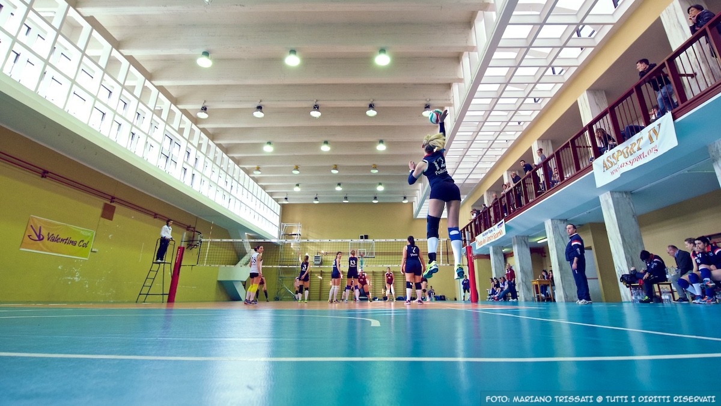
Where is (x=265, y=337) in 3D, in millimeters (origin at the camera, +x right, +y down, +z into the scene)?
(-527, 750, 1773)

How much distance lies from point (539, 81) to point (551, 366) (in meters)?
11.6

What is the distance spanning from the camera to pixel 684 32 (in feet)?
22.3

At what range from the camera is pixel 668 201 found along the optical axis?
933cm

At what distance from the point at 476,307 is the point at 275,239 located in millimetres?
19148

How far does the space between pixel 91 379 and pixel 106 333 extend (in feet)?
4.39

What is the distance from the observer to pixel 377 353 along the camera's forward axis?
1.28 meters

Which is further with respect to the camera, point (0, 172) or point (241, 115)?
point (241, 115)

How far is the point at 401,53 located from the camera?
10125mm

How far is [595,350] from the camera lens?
1.25m

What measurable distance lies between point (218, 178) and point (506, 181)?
14668 mm

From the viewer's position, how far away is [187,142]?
13547 mm

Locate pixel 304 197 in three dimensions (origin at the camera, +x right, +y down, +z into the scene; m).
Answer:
(-4.17, -0.40, 23.64)

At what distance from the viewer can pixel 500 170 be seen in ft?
55.3

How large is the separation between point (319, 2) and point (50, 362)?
8.85 meters

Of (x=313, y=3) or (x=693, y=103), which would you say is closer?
(x=693, y=103)

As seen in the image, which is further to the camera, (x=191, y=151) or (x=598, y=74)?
(x=191, y=151)

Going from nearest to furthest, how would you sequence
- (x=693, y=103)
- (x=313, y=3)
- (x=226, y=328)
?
(x=226, y=328), (x=693, y=103), (x=313, y=3)

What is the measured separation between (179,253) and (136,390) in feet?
33.2

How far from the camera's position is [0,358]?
1133 millimetres

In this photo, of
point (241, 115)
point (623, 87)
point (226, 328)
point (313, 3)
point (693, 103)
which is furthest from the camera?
point (241, 115)

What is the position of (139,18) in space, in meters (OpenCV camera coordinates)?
(-6.55, -5.47, 9.45)

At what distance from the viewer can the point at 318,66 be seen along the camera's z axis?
10.5m
